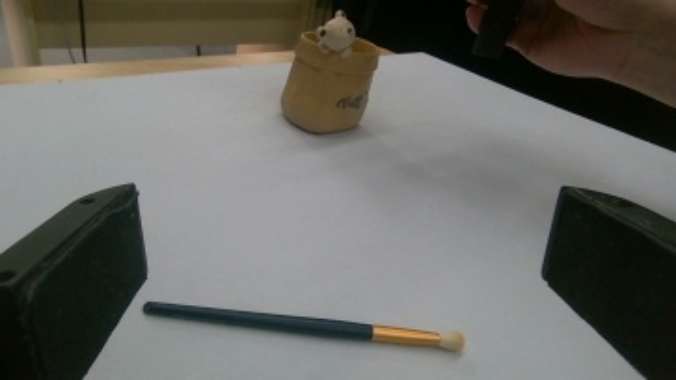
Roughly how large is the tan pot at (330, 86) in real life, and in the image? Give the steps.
Physical size ~ 10.1 cm
Opposite edges: (314, 133), (347, 19)
Apparent size = sqrt((347 - 314)**2 + (133 - 19)**2) = 119 px
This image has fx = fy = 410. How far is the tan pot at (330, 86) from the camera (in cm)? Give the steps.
Depth = focal length * physical size / apparent size = 410 * 10.1 / 119 = 34.8 cm
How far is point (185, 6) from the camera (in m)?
1.590
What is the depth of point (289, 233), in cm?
25.5
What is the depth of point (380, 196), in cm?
31.1
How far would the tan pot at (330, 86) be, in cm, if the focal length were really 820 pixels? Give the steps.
Depth = focal length * physical size / apparent size = 820 * 10.1 / 119 = 69.6 cm
